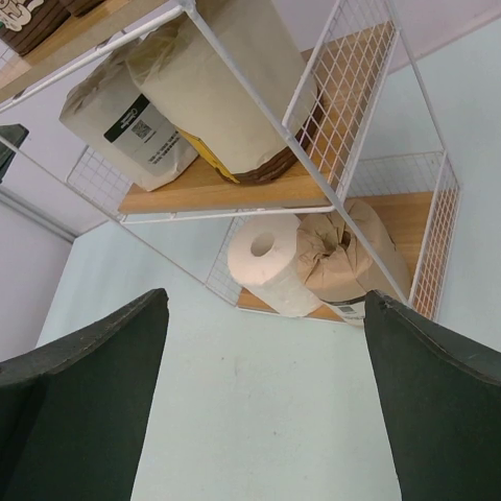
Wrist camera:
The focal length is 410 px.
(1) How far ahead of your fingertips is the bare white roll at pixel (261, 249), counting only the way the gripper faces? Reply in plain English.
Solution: About 24.7 centimetres.
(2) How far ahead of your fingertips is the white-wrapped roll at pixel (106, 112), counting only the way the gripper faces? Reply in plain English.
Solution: About 23.7 centimetres.
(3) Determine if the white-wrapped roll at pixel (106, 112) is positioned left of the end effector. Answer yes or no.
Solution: yes
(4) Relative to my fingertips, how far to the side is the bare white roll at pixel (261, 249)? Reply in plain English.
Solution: My estimate is 0.7 centimetres to the left.
